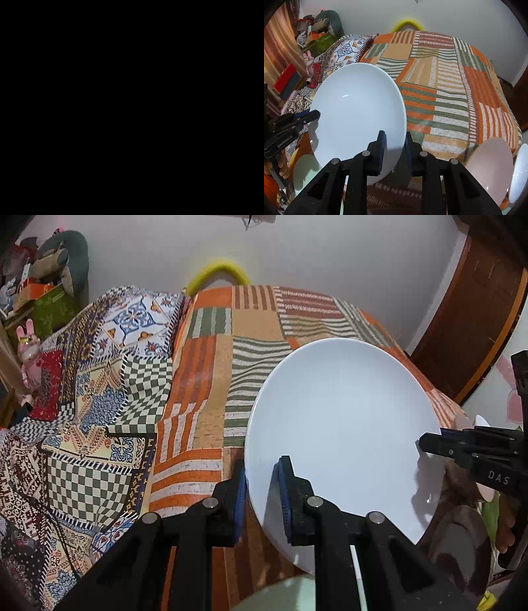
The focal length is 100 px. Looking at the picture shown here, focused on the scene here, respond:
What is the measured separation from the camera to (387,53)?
1.319 ft

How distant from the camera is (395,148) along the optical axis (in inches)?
4.14

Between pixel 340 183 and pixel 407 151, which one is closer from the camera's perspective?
pixel 340 183

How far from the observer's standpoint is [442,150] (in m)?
0.143

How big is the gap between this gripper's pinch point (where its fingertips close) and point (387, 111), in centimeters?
3.5

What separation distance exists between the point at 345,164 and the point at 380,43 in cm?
55.1

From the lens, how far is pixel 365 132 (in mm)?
137

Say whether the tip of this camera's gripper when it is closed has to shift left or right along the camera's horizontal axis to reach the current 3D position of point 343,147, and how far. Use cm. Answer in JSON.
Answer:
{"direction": "left", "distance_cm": 8.0}

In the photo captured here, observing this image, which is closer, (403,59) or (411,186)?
(411,186)

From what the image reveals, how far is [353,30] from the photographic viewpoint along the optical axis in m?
1.020

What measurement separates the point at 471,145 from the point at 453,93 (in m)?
0.127

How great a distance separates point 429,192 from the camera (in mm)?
39

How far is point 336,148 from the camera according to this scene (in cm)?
14.0

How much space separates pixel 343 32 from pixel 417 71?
1.480 metres

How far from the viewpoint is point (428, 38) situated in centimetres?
39.7

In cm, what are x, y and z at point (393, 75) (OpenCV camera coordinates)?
(0.0, -10.5, 30.4)

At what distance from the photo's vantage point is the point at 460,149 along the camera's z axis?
0.443ft

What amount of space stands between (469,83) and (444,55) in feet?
0.574

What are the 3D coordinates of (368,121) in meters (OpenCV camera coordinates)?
(-0.035, 0.017, 0.140)

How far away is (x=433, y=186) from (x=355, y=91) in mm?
155

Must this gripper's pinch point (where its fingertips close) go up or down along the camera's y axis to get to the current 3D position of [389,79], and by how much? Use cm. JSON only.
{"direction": "up", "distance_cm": 7.4}

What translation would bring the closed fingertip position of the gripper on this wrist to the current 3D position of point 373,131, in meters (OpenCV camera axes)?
(-0.027, -0.008, 0.004)

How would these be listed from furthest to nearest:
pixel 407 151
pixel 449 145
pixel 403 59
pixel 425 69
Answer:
pixel 403 59, pixel 425 69, pixel 449 145, pixel 407 151

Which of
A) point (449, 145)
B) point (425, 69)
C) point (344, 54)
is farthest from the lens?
point (344, 54)

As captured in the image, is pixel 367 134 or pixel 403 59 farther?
pixel 403 59

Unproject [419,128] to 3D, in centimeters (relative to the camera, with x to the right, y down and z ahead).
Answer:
(4.7, 3.3, 17.6)

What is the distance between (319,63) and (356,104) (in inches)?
26.46
